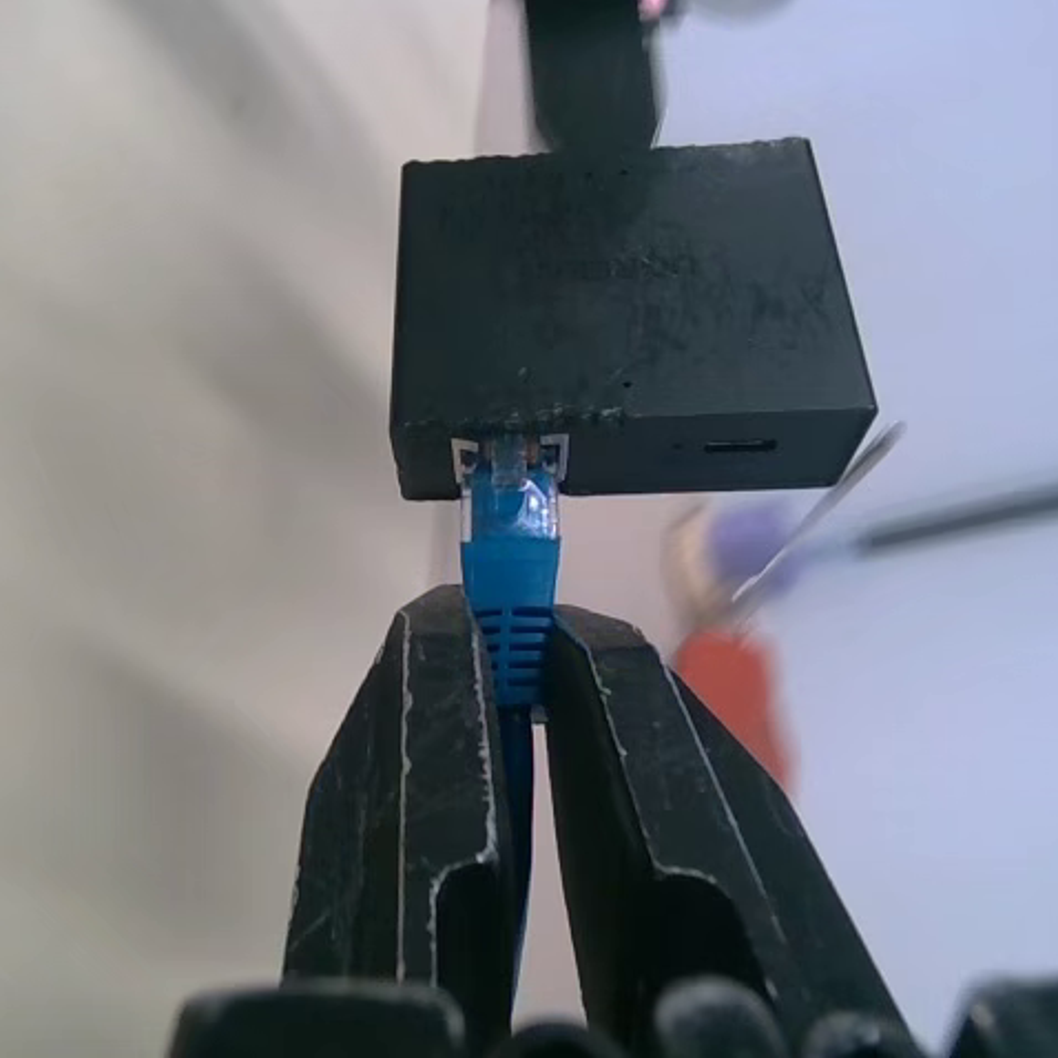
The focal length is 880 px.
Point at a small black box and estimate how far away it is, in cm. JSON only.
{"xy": [647, 304], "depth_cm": 11.3}
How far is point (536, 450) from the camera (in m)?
0.109
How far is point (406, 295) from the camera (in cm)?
11.6
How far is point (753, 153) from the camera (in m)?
0.126
